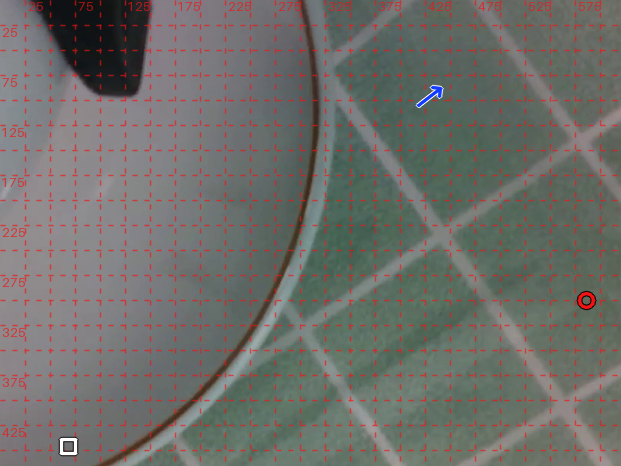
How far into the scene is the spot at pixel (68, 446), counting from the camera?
151 mm.

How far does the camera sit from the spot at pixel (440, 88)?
158 mm.

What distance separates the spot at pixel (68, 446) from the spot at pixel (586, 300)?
120 mm.

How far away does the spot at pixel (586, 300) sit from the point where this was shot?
157 mm.

